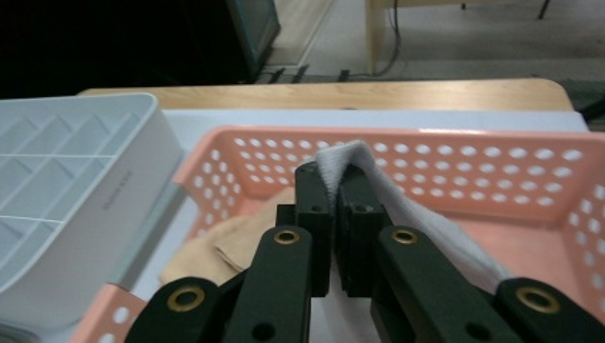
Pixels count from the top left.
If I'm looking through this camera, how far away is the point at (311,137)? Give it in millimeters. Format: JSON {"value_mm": 247}
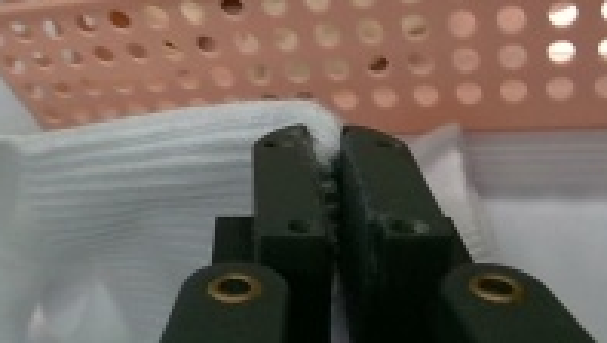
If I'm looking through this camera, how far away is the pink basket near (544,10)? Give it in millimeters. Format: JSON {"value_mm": 206}
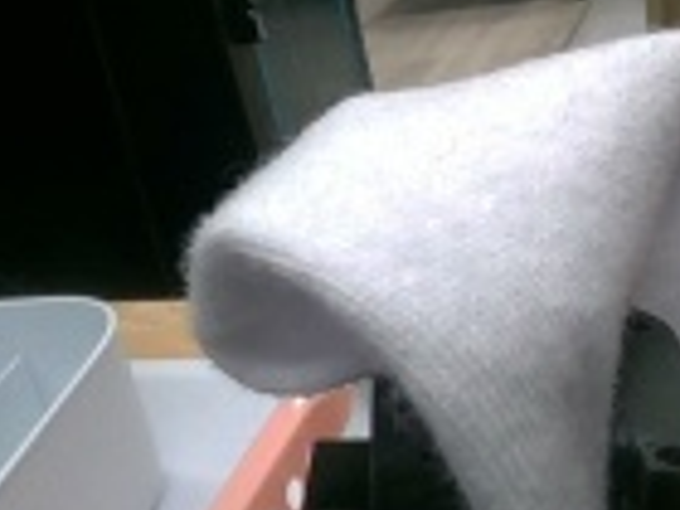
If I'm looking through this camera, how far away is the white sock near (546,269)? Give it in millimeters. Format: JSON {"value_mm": 79}
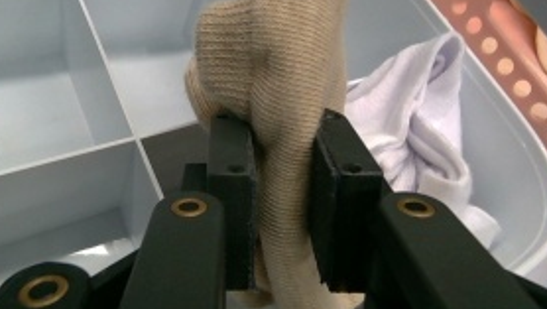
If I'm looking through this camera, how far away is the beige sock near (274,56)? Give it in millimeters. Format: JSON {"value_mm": 83}
